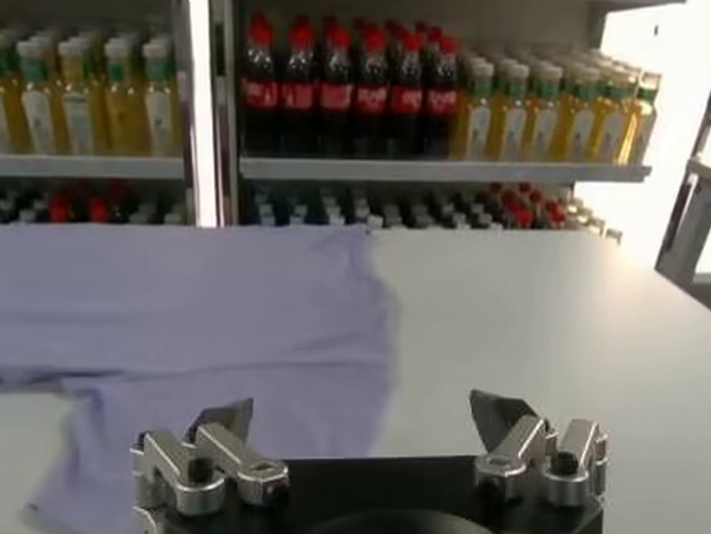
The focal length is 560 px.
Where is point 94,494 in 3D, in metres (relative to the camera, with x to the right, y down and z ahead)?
(-0.133, 0.116, 0.276)

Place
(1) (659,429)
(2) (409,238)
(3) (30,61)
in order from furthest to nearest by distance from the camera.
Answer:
(3) (30,61)
(2) (409,238)
(1) (659,429)

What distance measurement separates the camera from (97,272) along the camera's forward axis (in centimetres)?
48.3

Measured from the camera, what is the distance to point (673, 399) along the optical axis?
37.5 centimetres

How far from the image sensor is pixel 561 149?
3.876 feet

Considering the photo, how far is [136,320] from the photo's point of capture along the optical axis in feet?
1.384

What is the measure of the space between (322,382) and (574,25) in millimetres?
1377

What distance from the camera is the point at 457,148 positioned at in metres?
1.160

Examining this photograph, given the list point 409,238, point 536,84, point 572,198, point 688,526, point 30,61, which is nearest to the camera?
point 688,526

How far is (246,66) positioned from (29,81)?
1.269 feet

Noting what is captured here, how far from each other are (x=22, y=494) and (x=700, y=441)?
1.269ft

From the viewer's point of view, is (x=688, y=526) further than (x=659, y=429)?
No

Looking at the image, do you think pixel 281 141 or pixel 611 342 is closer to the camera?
pixel 611 342

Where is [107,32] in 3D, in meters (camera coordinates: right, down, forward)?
(-0.505, -0.476, 1.140)

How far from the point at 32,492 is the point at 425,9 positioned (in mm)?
1331

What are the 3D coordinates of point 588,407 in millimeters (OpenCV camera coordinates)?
(153, 93, 362)

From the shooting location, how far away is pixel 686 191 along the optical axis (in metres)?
1.130

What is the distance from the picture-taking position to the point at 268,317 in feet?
1.432

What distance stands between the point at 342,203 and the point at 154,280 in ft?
2.808

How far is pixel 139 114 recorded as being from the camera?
1041 mm

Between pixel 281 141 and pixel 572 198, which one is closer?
pixel 281 141

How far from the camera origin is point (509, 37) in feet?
4.612

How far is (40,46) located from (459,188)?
0.949 metres
